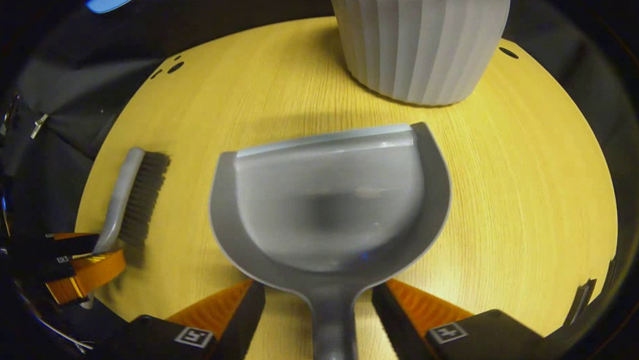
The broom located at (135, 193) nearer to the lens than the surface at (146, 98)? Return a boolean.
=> True
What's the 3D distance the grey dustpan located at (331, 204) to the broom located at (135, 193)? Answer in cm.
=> Around 23.7 centimetres.
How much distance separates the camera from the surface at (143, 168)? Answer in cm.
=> It's about 21.4 centimetres away.
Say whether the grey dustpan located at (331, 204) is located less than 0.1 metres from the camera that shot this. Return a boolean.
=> False
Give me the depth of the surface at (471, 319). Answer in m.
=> Approximately 0.064 metres.
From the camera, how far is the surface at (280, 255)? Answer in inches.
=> I'd say 6.6 inches.
